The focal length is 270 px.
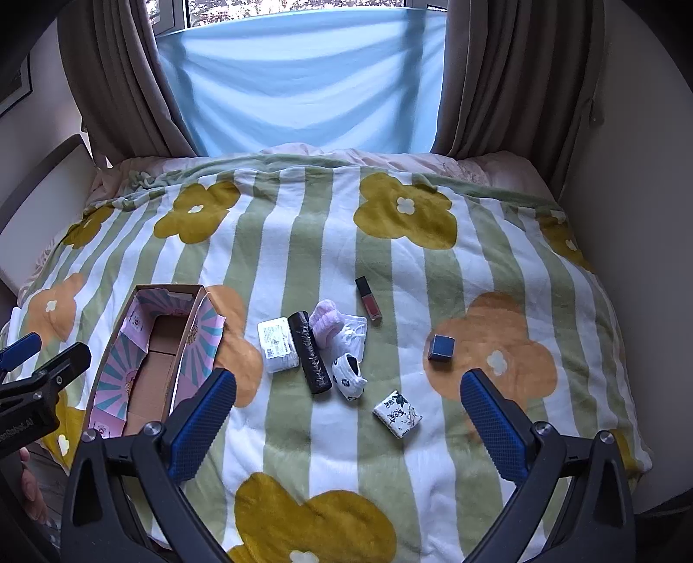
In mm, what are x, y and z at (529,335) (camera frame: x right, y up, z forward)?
(366, -80, 438)

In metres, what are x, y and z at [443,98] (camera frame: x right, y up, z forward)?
(0.317, 0.646, 0.648)

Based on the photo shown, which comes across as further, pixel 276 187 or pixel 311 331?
pixel 276 187

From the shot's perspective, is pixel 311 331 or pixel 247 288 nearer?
pixel 311 331

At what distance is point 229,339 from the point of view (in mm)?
454

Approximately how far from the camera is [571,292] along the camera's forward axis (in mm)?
428

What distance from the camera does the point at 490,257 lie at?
50.0 centimetres

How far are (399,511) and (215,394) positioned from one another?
1.045 feet

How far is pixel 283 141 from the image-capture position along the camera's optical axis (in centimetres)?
97.3

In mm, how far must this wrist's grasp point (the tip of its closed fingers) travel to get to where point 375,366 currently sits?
325

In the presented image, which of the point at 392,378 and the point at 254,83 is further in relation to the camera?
the point at 254,83

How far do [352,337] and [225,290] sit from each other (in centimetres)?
27.9

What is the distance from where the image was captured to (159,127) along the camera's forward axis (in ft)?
2.298

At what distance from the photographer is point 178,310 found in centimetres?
45.3

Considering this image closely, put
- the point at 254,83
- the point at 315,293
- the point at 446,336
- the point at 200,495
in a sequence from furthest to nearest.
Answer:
the point at 254,83 > the point at 315,293 > the point at 446,336 > the point at 200,495

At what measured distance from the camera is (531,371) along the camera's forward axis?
0.402 meters

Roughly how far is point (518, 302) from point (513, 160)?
59.6cm

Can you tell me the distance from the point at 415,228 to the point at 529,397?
435 millimetres

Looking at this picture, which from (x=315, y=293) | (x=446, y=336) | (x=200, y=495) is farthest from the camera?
(x=315, y=293)

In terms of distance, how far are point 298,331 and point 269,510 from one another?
0.981ft

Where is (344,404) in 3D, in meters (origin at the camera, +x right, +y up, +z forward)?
(-0.003, -0.173, 0.397)

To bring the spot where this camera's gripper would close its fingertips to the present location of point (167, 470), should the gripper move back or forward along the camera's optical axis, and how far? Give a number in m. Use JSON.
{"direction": "back", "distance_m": 0.079}

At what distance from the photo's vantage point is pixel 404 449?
354 millimetres

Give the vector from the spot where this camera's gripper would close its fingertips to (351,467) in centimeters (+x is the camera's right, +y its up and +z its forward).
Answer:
(0.5, -21.5, 20.0)

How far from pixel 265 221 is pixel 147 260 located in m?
0.331

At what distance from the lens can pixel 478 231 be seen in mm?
547

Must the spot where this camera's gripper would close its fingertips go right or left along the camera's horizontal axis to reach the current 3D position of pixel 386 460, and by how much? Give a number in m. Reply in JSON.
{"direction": "right", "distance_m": 0.059}
